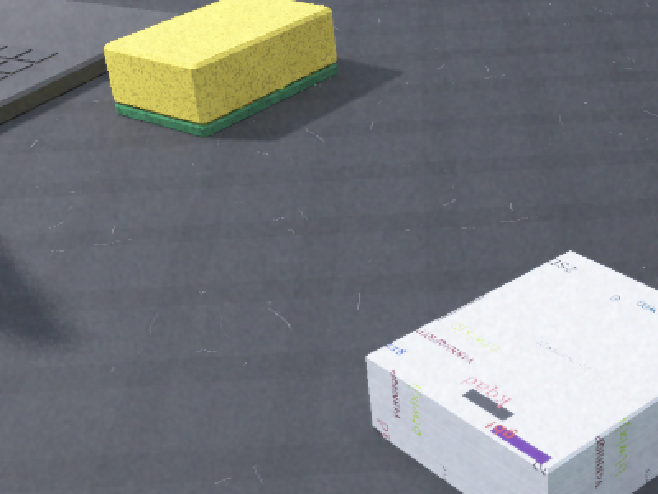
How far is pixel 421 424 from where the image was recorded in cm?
32.5

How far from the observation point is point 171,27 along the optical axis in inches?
23.87

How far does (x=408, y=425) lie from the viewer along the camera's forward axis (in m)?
0.331

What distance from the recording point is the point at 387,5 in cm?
73.8

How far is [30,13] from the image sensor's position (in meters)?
0.741

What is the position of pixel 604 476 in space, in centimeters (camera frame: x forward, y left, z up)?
(29.9, -7.4, -6.2)

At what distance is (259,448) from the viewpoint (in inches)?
13.76

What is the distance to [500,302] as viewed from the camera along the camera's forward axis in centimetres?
35.5

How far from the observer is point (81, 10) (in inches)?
29.08

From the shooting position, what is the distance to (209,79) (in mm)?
560
